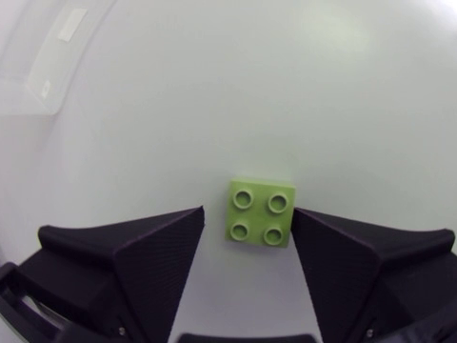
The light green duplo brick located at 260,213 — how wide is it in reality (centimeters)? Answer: 3.1 cm
